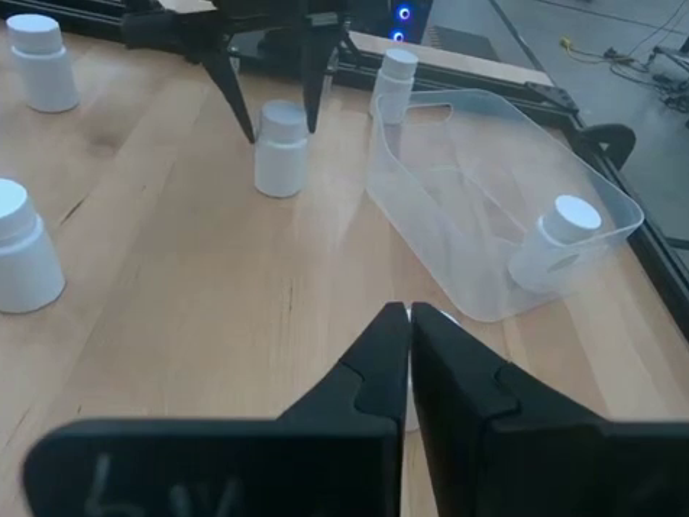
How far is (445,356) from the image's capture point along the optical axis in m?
0.078

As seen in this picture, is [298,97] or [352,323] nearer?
[352,323]

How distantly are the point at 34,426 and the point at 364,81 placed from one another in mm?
469

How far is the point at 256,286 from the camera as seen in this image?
322mm

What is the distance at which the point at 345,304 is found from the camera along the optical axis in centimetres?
32.4

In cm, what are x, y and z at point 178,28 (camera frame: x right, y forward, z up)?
(-10.9, 31.3, 15.3)

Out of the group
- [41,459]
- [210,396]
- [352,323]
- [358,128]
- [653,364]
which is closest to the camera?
[41,459]

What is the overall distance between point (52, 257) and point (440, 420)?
0.272 meters

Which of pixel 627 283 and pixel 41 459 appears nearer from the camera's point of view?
pixel 41 459

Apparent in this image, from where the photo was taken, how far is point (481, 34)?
11.247 feet

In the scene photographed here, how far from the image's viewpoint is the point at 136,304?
11.62 inches

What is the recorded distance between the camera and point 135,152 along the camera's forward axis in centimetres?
40.0

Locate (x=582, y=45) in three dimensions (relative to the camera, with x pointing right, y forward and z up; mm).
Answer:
(1911, 3670, 1706)

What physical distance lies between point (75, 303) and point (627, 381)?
1.203ft

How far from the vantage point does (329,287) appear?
334 mm

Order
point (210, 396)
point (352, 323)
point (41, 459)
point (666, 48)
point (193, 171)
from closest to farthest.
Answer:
point (41, 459) < point (210, 396) < point (352, 323) < point (193, 171) < point (666, 48)

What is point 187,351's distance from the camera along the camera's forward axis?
279mm

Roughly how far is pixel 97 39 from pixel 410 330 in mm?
579

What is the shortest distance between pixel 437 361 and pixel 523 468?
0.099ft

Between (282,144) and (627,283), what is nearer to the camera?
(282,144)

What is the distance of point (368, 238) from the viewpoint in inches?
14.86

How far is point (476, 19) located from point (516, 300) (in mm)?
3914

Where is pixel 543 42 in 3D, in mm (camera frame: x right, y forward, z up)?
(1543, 3558, 1670)
